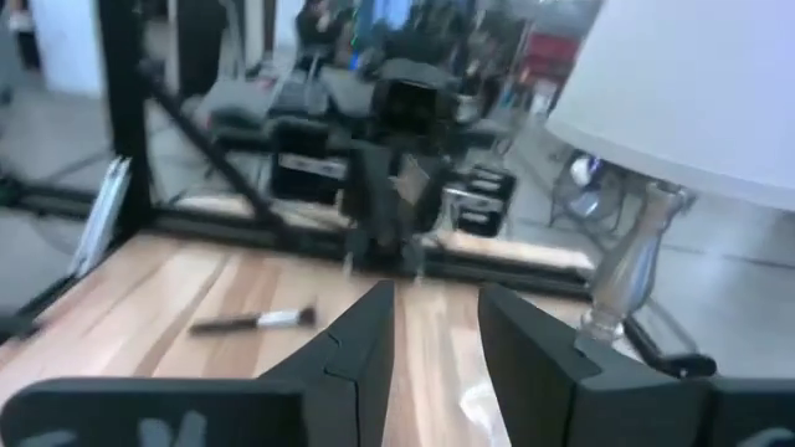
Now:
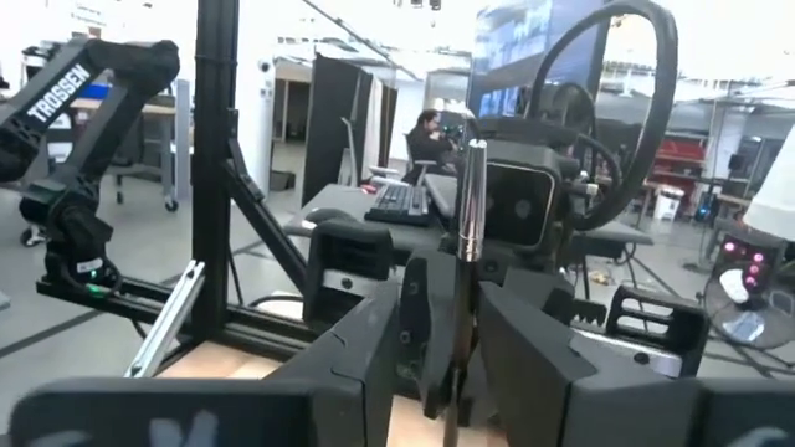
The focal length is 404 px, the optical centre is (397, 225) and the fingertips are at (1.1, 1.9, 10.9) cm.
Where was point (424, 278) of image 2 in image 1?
[360, 163]
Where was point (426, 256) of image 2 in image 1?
[362, 147]
